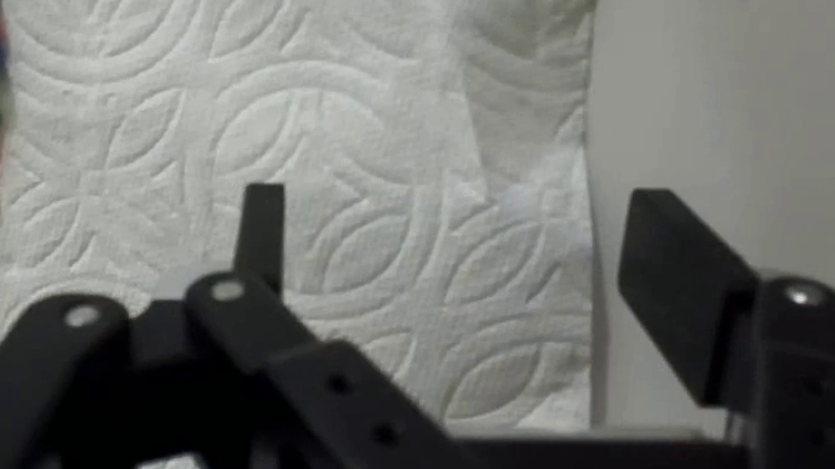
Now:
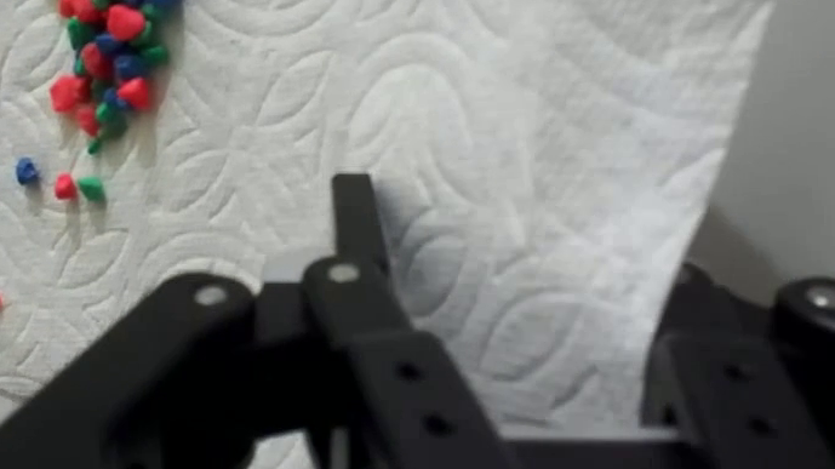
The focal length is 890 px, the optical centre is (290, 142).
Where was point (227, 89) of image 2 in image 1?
[67, 138]
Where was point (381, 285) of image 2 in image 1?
[273, 300]
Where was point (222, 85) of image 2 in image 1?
[61, 136]
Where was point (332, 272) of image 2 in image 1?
[215, 290]
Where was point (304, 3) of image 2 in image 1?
[130, 46]
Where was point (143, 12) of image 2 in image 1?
out of view
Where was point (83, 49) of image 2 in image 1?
out of view
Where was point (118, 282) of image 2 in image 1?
out of view
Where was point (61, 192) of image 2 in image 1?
out of view
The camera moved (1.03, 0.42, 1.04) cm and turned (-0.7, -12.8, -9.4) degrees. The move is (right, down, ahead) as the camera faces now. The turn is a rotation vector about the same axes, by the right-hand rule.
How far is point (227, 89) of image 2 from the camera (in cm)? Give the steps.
In image 1: (67, 138)
Lens distortion: small
With the camera's turn undone = (67, 138) rotated by (0.7, 12.8, 9.4) degrees = (274, 108)
Parallax in x = 274 - 227 = 47 px
Pixels from centre = 274 - 290 = -16 px
Depth = (focal length * move right - pixels from centre * move ahead) / parallax = (890 * 1.03 - (-16) * 1.04) / 47 = (916.7 - (-16.64)) / 47 = 933.34 / 47 = 19.9 cm
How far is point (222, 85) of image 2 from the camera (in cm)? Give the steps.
In image 1: (61, 136)
Lens distortion: small
With the camera's turn undone = (61, 136) rotated by (0.7, 12.8, 9.4) degrees = (269, 105)
Parallax in x = 269 - 222 = 47 px
Pixels from centre = 269 - 290 = -21 px
Depth = (focal length * move right - pixels from centre * move ahead) / parallax = (890 * 1.03 - (-21) * 1.04) / 47 = (916.7 - (-21.84)) / 47 = 938.54 / 47 = 20.0 cm
